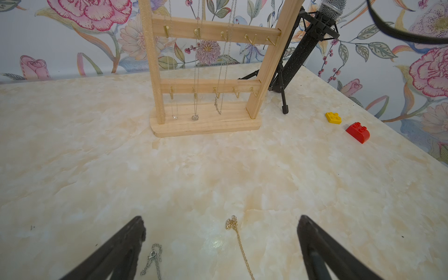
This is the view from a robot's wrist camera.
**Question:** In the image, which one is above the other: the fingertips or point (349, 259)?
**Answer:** The fingertips

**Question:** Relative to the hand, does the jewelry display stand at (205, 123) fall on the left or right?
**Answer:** Left

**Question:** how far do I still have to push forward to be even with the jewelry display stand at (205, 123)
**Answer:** 25 centimetres

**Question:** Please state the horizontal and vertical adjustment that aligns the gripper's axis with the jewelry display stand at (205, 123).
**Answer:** Left 3 centimetres / down 4 centimetres

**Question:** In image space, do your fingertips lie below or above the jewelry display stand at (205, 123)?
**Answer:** Below

